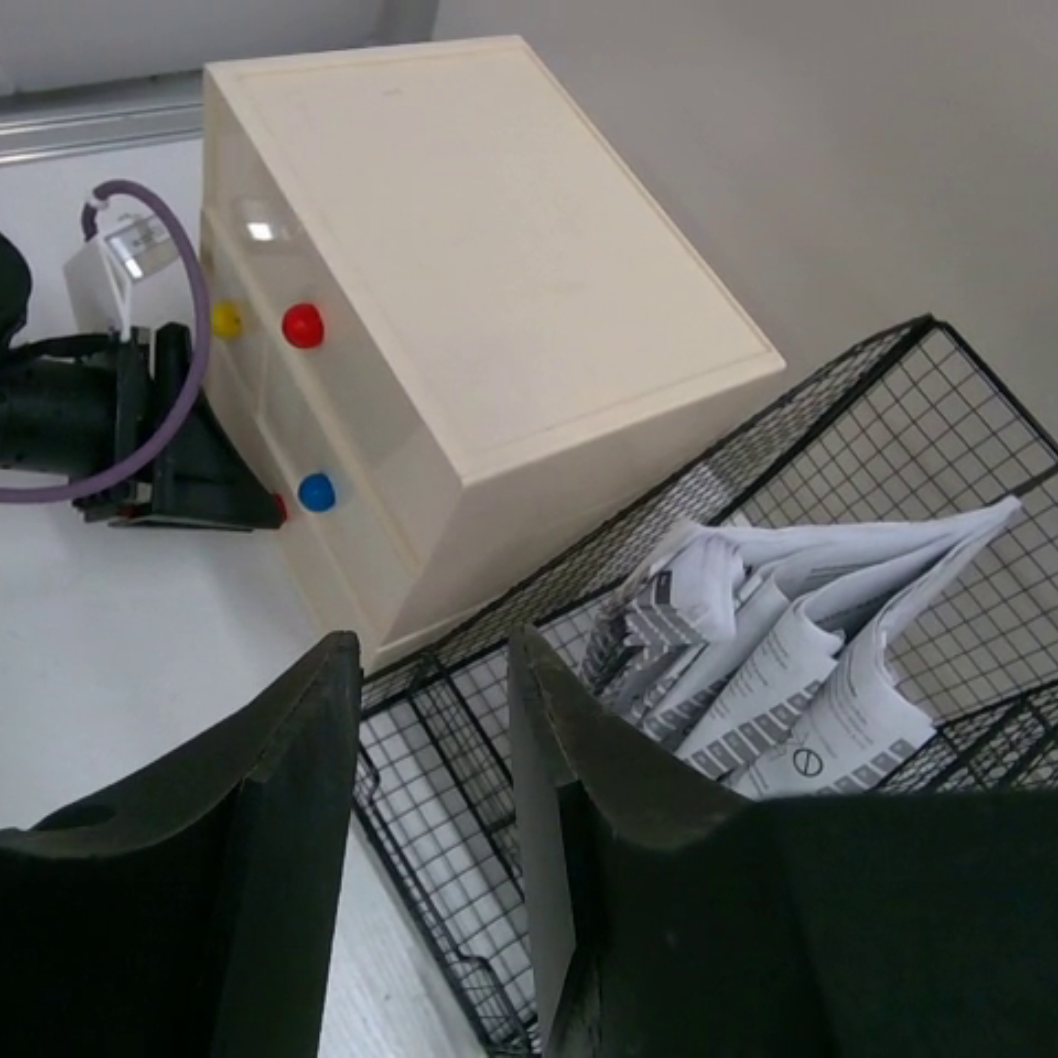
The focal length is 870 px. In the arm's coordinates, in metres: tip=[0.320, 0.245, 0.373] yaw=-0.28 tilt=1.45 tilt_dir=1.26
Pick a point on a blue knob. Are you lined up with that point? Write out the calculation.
Blue knob: pixel (316, 490)
Spot straight below the gripper: (253, 934)
Offset right in the picture ≈ -0.003 m
Offset up in the picture ≈ 0.178 m
Picture right, in the arm's axes = (cos(yaw), sin(yaw)) = (cos(-0.28), sin(-0.28)) = (0.961, -0.276)
Picture up, in the arm's axes = (-sin(yaw), cos(yaw)) = (0.276, 0.961)
Move = offset right × picture right + offset up × picture up = -0.003 × (0.961, -0.276) + 0.178 × (0.276, 0.961) = (0.046, 0.172) m
New position = tip + move = (0.320, 0.245) + (0.046, 0.172) = (0.366, 0.417) m
Distance to move = √(0.046² + 0.172²) = 0.178 m
Lined up (within 0.02 m)? 0.178 ≥ 0.02, so no
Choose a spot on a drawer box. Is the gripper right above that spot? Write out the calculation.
Drawer box: pixel (527, 351)
Spot straight below the gripper: (253, 934)
Offset right in the picture ≈ 0.061 m
Offset up in the picture ≈ 0.178 m
Picture right, in the arm's axes = (cos(yaw), sin(yaw)) = (cos(-0.28), sin(-0.28)) = (0.961, -0.276)
Picture up, in the arm's axes = (-sin(yaw), cos(yaw)) = (0.276, 0.961)
Move = offset right × picture right + offset up × picture up = 0.061 × (0.961, -0.276) + 0.178 × (0.276, 0.961) = (0.108, 0.154) m
New position = tip + move = (0.320, 0.245) + (0.108, 0.154) = (0.428, 0.399) m
Distance to move = √(0.108² + 0.154²) = 0.188 m
Lined up (within 0.02 m)? 0.188 ≥ 0.02, so no
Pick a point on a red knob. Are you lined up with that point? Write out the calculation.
Red knob: pixel (300, 325)
Spot straight below the gripper: (253, 934)
Offset right in the picture ≈ -0.025 m (measured in the arm's xy plane; from this camera angle, the point appears right of the landing spot)
Offset up in the picture ≈ 0.202 m
Picture right, in the arm's axes = (cos(yaw), sin(yaw)) = (cos(-0.28), sin(-0.28)) = (0.961, -0.276)
Picture up, in the arm's axes = (-sin(yaw), cos(yaw)) = (0.276, 0.961)
Move = offset right × picture right + offset up × picture up = -0.025 × (0.961, -0.276) + 0.202 × (0.276, 0.961) = (0.032, 0.201) m
New position = tip + move = (0.320, 0.245) + (0.032, 0.201) = (0.352, 0.446) m
Distance to move = √(0.032² + 0.201²) = 0.204 m
Lined up (within 0.02 m)? 0.204 ≥ 0.02, so no
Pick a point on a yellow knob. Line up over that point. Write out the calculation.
Yellow knob: pixel (228, 325)
Spot straight below the gripper: (253, 934)
Offset right in the picture ≈ -0.059 m
Offset up in the picture ≈ 0.272 m
Picture right, in the arm's axes = (cos(yaw), sin(yaw)) = (cos(-0.28), sin(-0.28)) = (0.961, -0.276)
Picture up, in the arm's axes = (-sin(yaw), cos(yaw)) = (0.276, 0.961)
Move = offset right × picture right + offset up × picture up = -0.059 × (0.961, -0.276) + 0.272 × (0.276, 0.961) = (0.018, 0.278) m
New position = tip + move = (0.320, 0.245) + (0.018, 0.278) = (0.338, 0.523) m
Distance to move = √(0.018² + 0.278²) = 0.279 m
Lined up before moving (within 0.02 m)? 0.279 ≥ 0.02, so no
